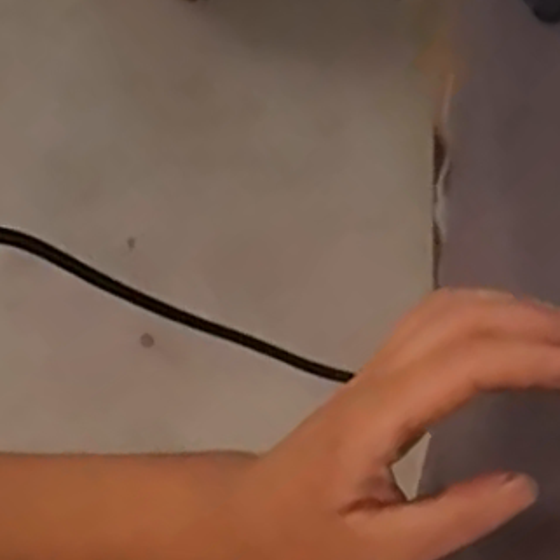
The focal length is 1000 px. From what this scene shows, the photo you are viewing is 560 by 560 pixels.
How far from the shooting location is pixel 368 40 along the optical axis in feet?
4.947

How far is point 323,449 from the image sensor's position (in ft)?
1.023

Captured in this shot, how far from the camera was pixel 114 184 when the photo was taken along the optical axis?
1573mm

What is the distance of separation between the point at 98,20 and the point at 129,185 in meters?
0.260

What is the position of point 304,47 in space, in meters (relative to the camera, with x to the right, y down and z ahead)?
(0.039, -0.352, 1.523)

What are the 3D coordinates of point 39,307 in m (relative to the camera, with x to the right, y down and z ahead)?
(-0.311, 0.037, 1.348)

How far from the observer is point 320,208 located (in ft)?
5.218

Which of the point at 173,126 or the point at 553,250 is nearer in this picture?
the point at 553,250

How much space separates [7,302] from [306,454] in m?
1.079

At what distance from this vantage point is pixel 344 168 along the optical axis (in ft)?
5.164

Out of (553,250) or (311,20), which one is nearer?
(553,250)

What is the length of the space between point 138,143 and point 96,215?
12.7 cm

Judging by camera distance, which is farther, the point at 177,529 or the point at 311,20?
the point at 311,20

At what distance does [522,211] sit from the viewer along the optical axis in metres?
0.546

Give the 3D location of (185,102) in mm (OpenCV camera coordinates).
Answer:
(-141, -272, 1555)

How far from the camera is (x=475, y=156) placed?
0.623 meters

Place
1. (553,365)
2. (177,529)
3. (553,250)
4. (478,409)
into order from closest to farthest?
(553,365), (177,529), (478,409), (553,250)

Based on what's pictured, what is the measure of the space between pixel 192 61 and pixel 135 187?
212 millimetres

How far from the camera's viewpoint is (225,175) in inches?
62.22

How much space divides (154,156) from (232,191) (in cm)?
13.0

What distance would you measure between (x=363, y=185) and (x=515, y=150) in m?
1.007

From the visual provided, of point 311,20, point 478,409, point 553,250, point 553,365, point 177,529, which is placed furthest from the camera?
point 311,20

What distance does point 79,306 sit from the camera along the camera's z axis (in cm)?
136.0
